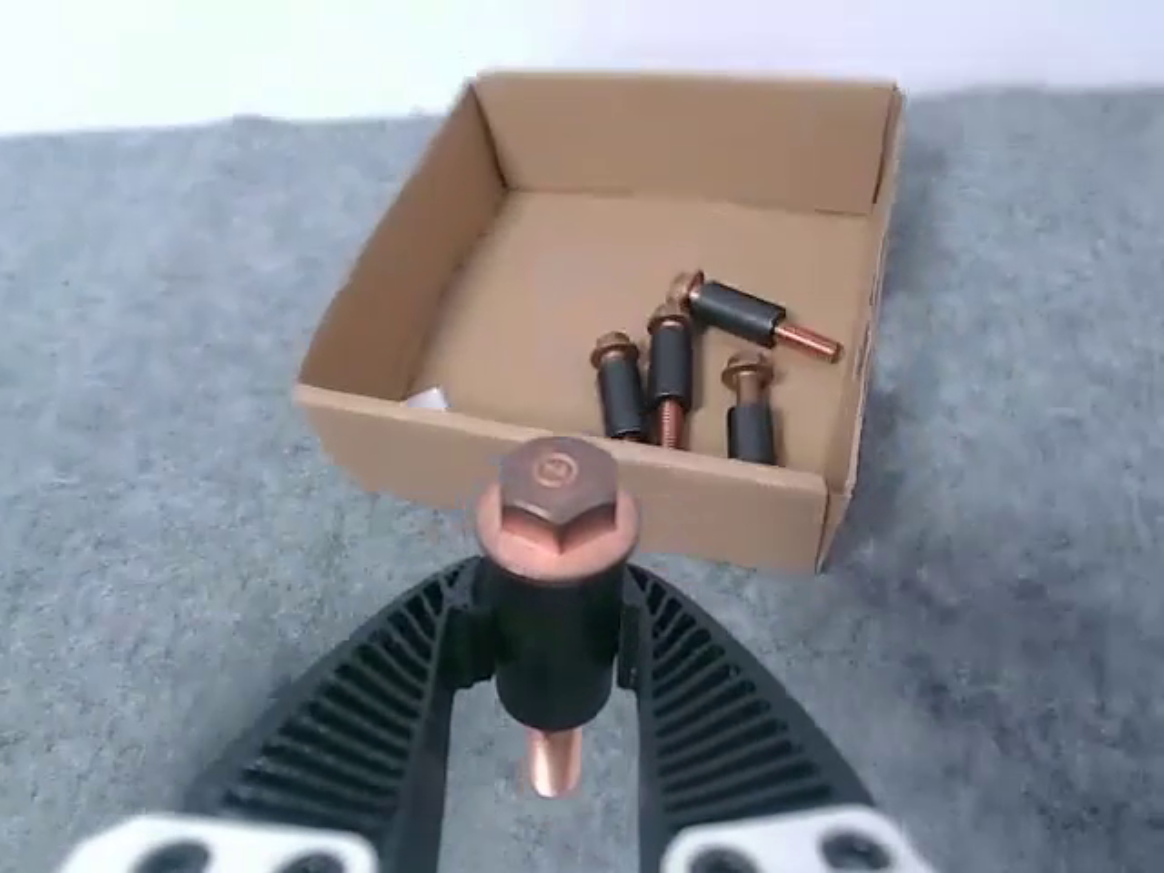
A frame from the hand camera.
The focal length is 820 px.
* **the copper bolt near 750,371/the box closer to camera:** The copper bolt
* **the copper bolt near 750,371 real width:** 2 centimeters
